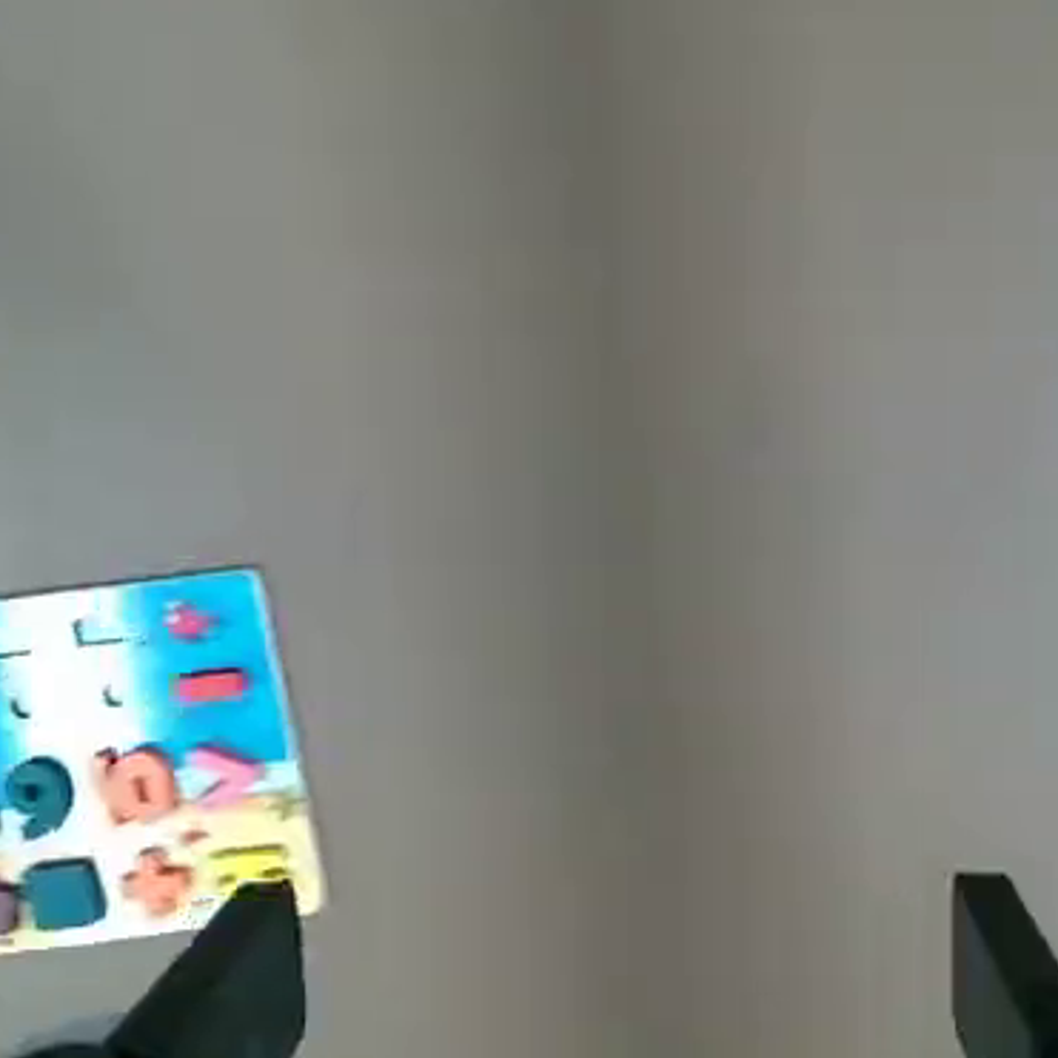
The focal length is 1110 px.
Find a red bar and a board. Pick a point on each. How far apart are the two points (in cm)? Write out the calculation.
Red bar: pixel (201, 688), depth ≈ 52.8 cm
Board: pixel (55, 768), depth ≈ 53.3 cm
Offset in the image plane ≈ 8.4 cm
Depth offset = 53.3 - 52.8 = 0.5 cm
Total distance = √(offset in the image plane² + depth offset²) = √(8.4² + 0.5²) = 8.4 cm
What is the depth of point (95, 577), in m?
0.52
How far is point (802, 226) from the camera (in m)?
0.50
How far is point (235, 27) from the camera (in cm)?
48.6
